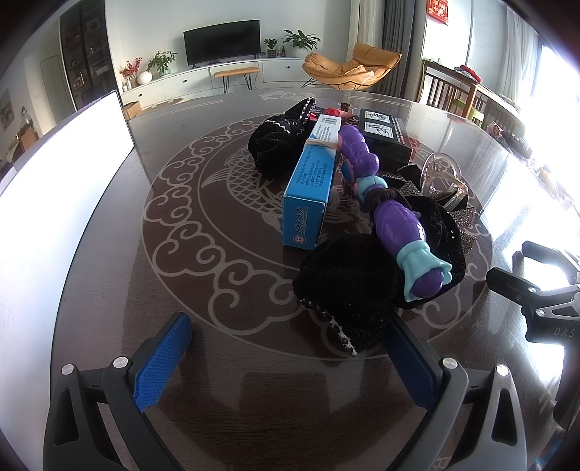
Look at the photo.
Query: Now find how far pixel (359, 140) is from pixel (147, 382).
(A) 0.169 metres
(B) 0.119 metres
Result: A
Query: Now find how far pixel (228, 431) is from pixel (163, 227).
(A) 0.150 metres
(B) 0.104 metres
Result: A
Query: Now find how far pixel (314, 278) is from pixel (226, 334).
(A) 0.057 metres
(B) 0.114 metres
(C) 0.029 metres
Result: A
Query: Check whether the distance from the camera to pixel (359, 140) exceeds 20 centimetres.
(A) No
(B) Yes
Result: A
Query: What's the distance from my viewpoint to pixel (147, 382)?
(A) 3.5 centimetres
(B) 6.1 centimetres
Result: B
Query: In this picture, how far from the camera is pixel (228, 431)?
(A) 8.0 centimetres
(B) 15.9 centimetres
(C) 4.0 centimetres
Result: A
